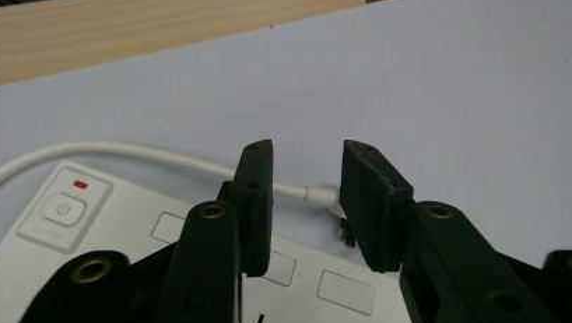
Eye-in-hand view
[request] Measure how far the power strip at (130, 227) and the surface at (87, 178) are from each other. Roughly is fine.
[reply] 0.04 meters
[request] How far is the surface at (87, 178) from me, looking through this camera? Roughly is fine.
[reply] 0.16 meters
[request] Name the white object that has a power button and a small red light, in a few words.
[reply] a power strip
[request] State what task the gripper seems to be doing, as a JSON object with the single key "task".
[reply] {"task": "handling the connector end of a white cable"}
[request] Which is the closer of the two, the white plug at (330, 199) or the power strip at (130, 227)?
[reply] the power strip
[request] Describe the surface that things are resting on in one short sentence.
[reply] Things are resting on a plain, pale grey-white surface.
